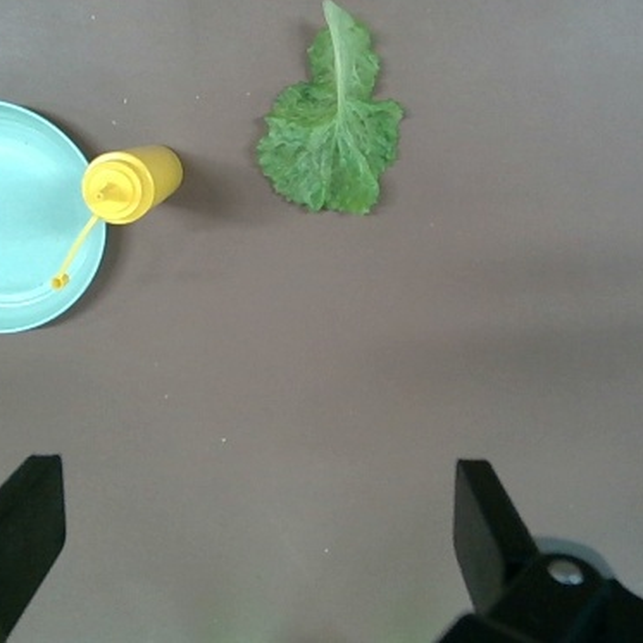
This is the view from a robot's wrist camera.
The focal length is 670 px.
Question: How much further along its pointing direction must the tool tip go to reach the level of the lettuce leaf at (326, 150)?
Answer: Estimated 0.410 m.

Question: In image space from the wrist cam, does the gripper go up or down toward the lettuce leaf at (326, 150)?
Answer: Should be up.

Question: left or right of the gripper, the lettuce leaf at (326, 150)?
Answer: right

